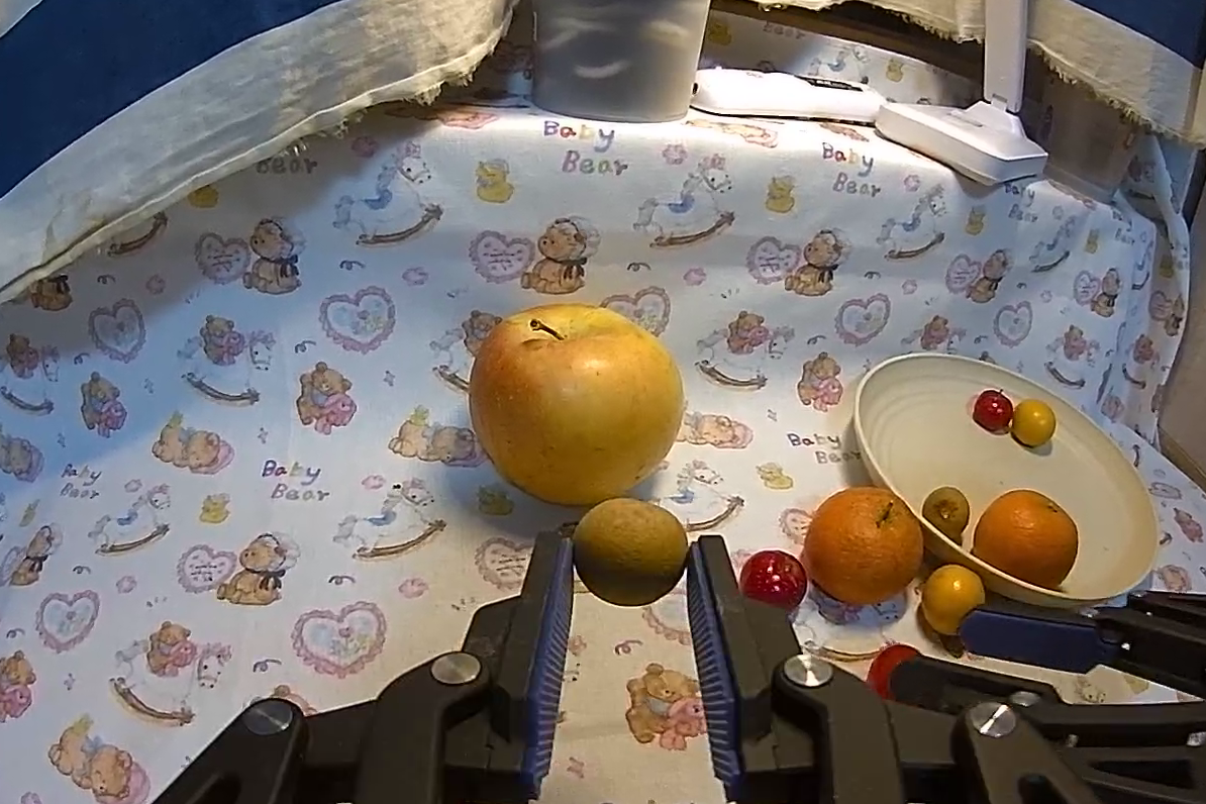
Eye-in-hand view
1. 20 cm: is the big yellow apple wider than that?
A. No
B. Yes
A
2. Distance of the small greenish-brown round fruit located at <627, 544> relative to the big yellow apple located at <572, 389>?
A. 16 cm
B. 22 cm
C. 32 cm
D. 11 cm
D
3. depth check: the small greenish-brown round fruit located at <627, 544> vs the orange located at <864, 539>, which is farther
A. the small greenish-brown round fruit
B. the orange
B
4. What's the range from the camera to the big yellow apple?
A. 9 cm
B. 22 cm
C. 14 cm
B
